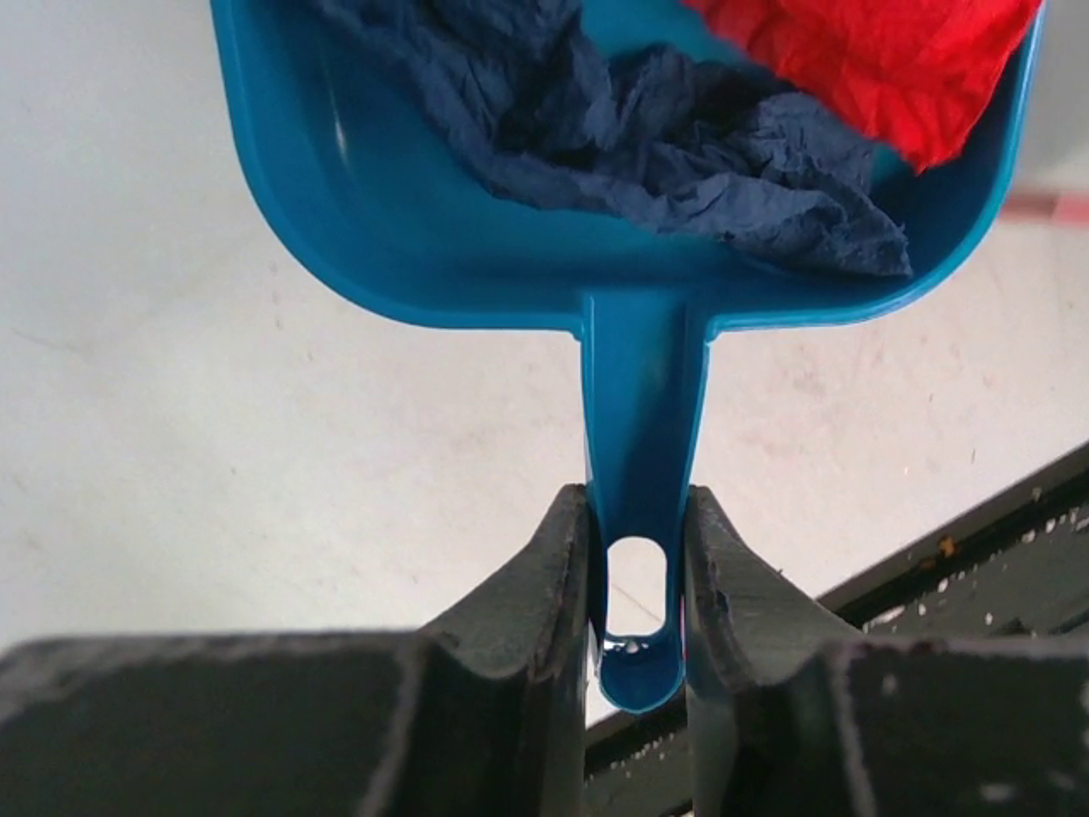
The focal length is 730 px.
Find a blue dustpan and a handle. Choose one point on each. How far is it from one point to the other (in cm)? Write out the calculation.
Blue dustpan: pixel (453, 259), depth: about 12.4 cm
Handle: pixel (644, 339), depth: about 12.0 cm
Offset across the image: about 3.5 cm
Depth offset = 12.4 - 12.0 = 0.4 cm
Distance = sqrt(offset across the image^2 + depth offset^2) = sqrt(3.5^2 + 0.4^2) = 3.5 cm
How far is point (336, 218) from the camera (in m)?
0.11
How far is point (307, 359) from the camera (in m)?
0.37
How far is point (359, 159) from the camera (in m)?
0.12
